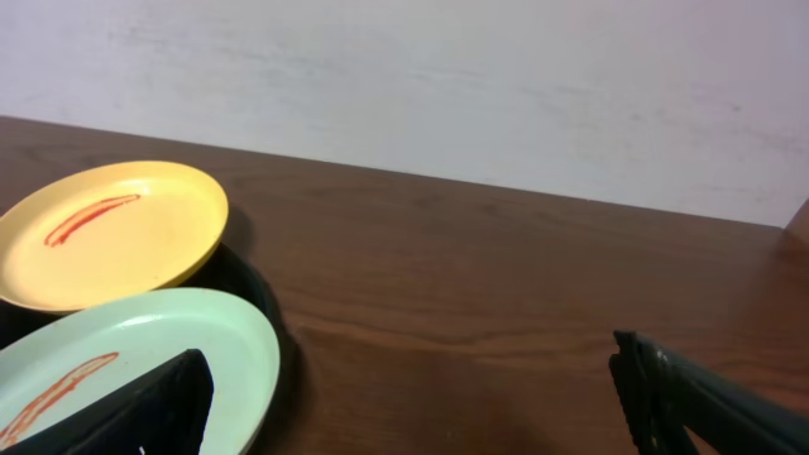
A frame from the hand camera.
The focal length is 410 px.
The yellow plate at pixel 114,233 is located 37.1 centimeters from the end effector's fingertips.
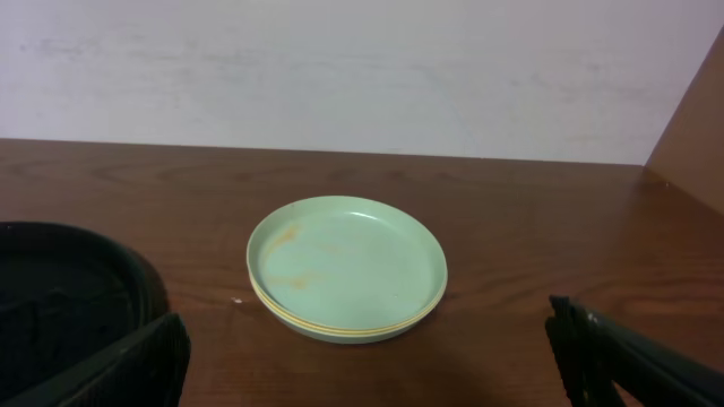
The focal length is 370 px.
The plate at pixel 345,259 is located 26.6 centimeters from the end effector's fingertips.
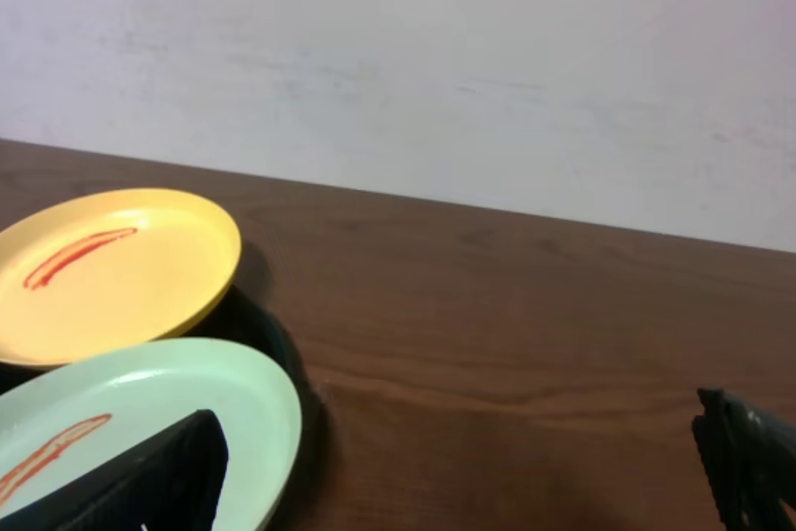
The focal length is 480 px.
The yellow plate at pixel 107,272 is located 37.3 centimeters from the end effector's fingertips.
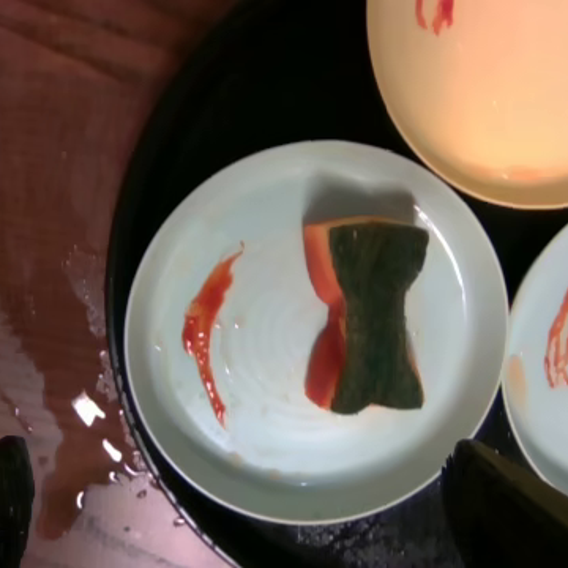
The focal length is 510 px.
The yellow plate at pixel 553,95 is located 24.6 centimeters from the end effector's fingertips.
